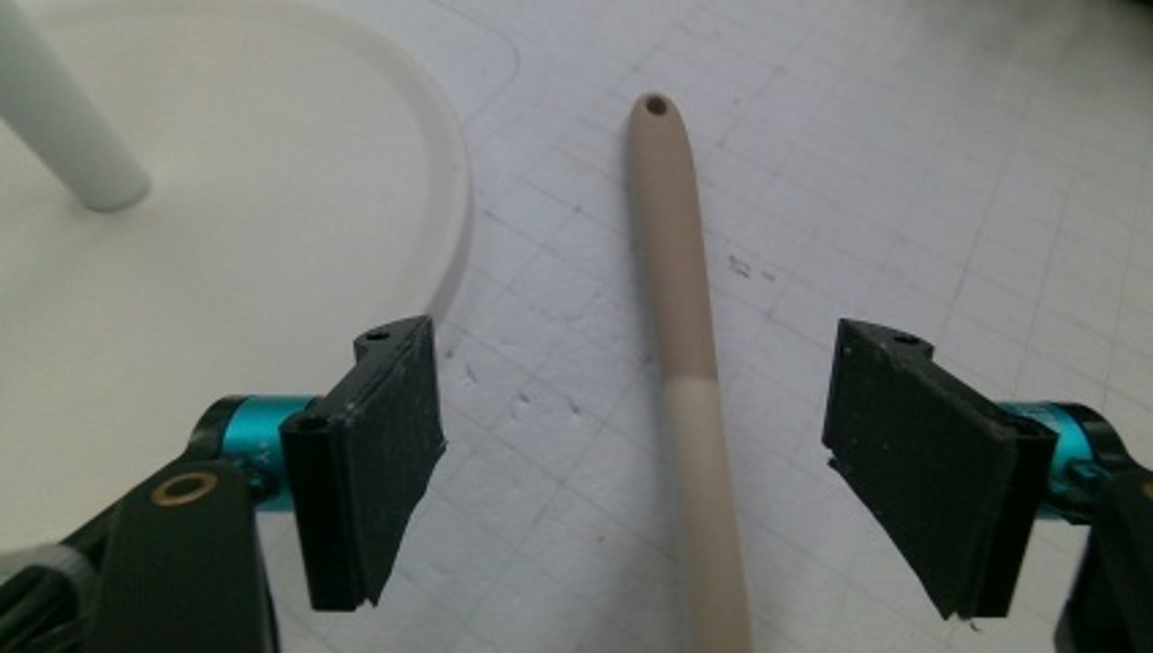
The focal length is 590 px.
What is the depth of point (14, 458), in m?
0.135
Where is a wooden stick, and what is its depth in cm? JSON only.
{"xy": [662, 175], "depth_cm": 19.5}
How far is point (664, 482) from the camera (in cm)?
15.4
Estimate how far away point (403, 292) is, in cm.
16.5
